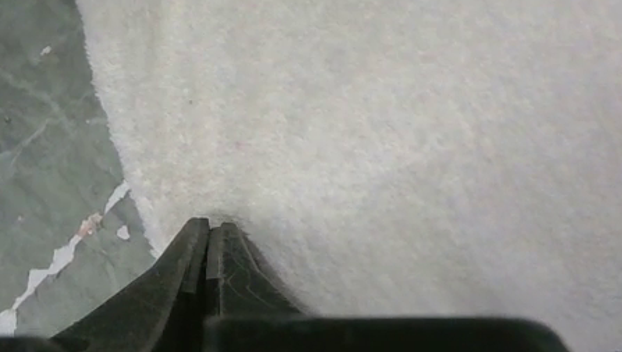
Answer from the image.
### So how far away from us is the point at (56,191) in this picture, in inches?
6.9in

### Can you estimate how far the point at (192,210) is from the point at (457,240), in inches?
2.5in

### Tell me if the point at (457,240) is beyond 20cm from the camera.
No

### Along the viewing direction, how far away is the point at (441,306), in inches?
5.1in

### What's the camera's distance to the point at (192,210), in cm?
14.9cm

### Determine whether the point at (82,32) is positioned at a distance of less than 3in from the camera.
No

